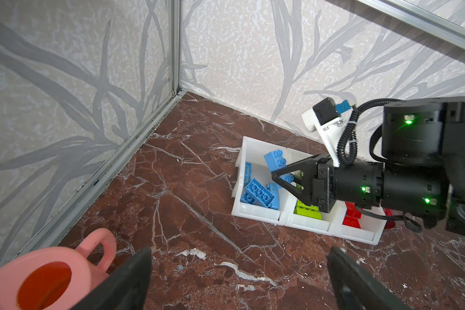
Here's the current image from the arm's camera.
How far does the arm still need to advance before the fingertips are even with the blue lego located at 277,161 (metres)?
0.220m ahead.
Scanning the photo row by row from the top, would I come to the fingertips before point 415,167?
No.
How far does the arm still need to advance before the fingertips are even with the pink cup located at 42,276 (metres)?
0.058m ahead.
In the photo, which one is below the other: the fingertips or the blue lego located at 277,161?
In the photo, the fingertips are below the blue lego located at 277,161.
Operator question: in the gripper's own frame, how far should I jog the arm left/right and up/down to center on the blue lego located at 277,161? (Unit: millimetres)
Move 73mm to the right and 62mm down.
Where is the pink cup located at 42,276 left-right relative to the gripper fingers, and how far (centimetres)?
Maybe 21.1cm to the left.
